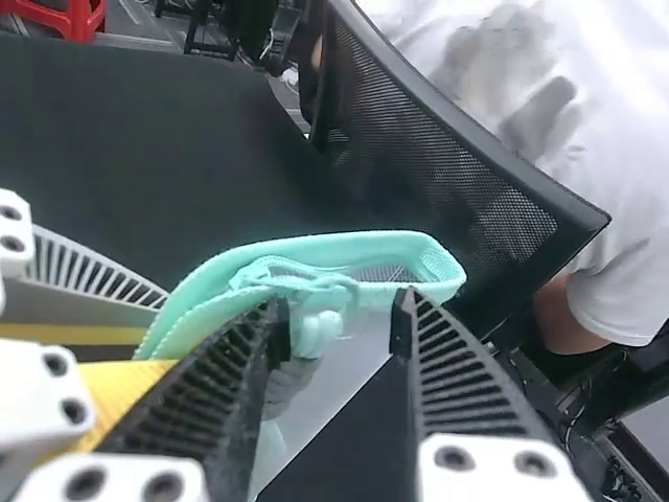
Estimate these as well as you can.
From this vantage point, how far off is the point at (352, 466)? Around 350mm.
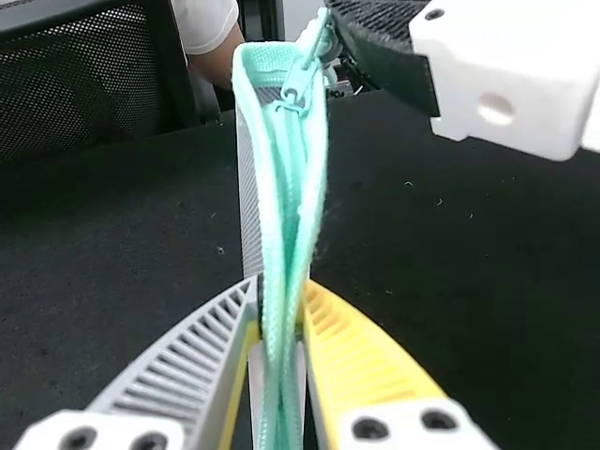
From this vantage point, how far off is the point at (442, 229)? Around 343mm.
